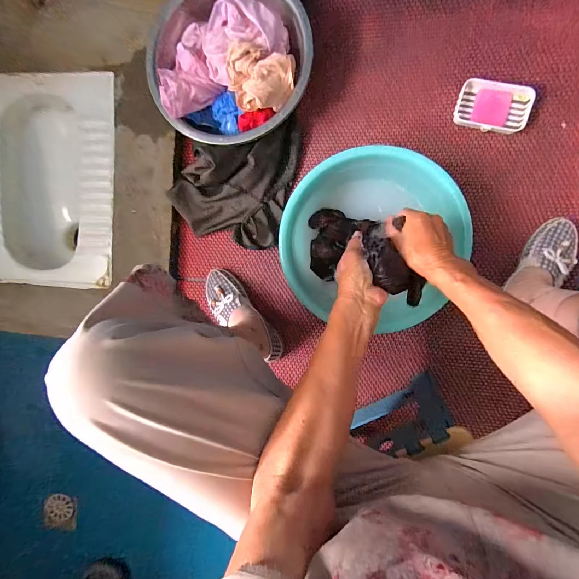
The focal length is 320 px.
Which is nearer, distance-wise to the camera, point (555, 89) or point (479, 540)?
point (479, 540)

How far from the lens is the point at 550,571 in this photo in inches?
7.43

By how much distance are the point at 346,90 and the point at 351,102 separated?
0.025m

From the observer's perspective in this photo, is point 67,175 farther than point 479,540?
Yes

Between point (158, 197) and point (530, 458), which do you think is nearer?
point (530, 458)

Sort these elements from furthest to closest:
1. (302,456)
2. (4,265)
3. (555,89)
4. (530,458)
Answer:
(4,265) > (555,89) > (530,458) > (302,456)

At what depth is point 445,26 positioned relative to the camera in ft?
2.034

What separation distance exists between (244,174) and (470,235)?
1.452 feet

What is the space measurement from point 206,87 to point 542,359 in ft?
2.270

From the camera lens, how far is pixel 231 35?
0.576m

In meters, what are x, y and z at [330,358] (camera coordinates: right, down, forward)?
(0.048, 0.081, 0.371)

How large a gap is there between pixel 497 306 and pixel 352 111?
530 millimetres

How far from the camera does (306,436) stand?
0.323 meters

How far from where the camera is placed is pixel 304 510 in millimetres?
280

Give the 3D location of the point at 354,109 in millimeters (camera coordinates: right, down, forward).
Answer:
(139, -384, 676)

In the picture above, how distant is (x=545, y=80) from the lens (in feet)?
1.942

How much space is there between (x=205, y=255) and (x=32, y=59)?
62.4 centimetres

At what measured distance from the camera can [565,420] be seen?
27.3 cm

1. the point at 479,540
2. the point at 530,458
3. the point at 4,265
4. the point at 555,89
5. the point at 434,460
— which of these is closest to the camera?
the point at 479,540

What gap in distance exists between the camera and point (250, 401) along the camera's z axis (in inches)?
14.75

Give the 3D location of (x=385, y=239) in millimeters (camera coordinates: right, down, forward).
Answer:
(135, -70, 444)

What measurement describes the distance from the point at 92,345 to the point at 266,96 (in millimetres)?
517

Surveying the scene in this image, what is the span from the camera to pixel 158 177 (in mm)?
694
